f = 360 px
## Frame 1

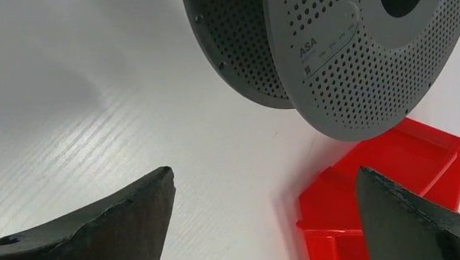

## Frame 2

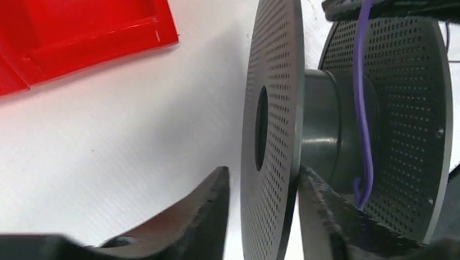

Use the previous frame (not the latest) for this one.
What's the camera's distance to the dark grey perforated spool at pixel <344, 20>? around 16.6 centimeters
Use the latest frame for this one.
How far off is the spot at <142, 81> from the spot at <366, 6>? around 25.3 centimeters
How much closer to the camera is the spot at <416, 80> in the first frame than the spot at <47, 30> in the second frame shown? 8.8 centimeters
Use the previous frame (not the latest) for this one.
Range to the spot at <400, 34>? around 19.7 centimeters
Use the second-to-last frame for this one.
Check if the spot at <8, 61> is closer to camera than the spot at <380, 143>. yes
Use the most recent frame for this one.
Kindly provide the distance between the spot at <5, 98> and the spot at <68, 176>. around 8.2 centimeters
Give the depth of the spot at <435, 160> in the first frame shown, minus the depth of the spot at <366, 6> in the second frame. 18.7 centimeters
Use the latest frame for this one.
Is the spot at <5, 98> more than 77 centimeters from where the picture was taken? no
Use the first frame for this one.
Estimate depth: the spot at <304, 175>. around 32.3 centimeters
